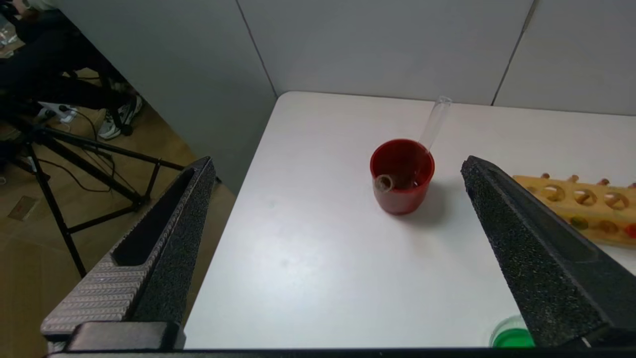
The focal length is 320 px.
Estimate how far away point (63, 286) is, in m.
1.421
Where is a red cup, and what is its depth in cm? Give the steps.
Position in the image: (403, 162)
Edge pixels: (397, 139), (409, 212)
Size in the image = √((409 − 397)² + (212 − 139)²) = 74 px
Actual size ≈ 10.3 cm
Depth = focal length × actual size ÷ size in the image = 320 × 10.3 ÷ 74 = 44.5 cm
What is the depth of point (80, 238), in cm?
152.5
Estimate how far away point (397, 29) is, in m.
0.460
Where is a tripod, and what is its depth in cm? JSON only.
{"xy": [40, 134], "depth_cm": 107.7}
